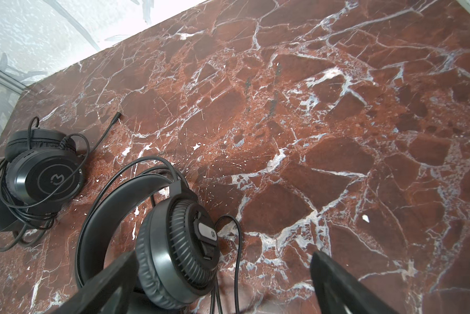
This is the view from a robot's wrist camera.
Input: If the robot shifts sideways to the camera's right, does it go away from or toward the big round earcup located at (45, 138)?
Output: Away from
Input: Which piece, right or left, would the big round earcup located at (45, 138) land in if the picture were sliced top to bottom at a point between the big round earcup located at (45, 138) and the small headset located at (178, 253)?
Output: Left
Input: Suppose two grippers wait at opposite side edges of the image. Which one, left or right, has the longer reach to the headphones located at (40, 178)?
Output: Right
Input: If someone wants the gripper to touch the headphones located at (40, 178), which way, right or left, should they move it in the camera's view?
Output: Left
